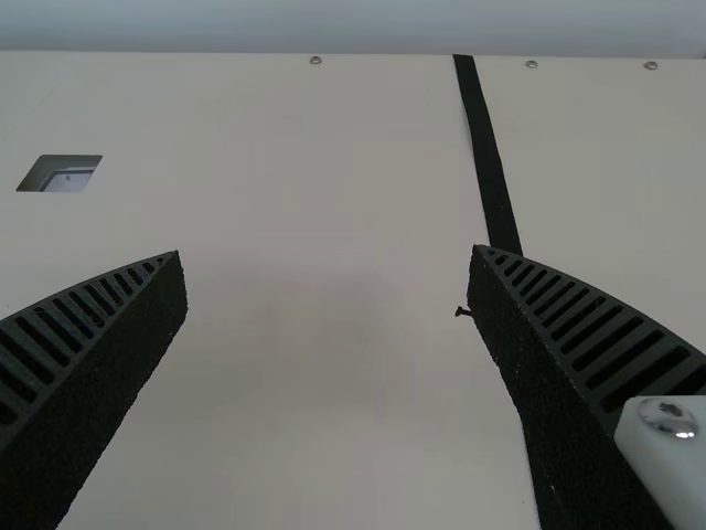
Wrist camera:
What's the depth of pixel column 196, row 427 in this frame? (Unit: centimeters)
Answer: The depth is 26.4 centimeters.
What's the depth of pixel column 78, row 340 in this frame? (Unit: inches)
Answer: I'd say 3.2 inches.
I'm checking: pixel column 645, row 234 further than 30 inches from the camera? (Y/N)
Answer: N
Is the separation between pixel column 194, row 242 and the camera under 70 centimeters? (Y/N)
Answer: Y
